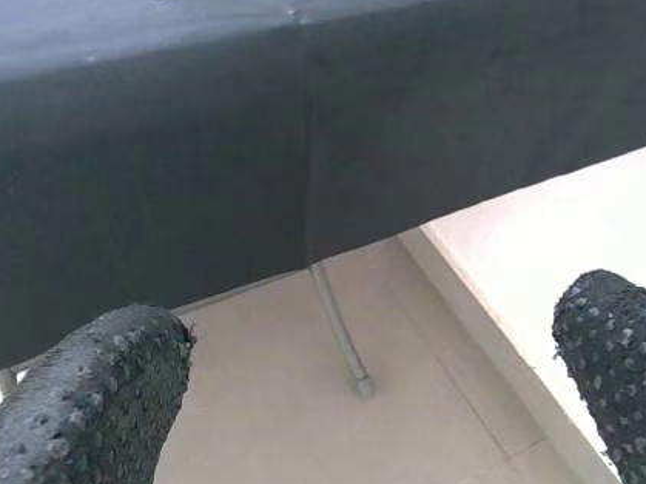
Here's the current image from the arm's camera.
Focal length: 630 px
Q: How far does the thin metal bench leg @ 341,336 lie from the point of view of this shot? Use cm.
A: 94.5 cm
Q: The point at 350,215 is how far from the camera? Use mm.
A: 317 mm
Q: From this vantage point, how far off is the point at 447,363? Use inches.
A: 37.6 in
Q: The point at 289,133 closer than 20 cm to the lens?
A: nope
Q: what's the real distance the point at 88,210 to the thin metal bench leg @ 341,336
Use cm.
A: 72.4 cm
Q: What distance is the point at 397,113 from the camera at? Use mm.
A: 281 mm
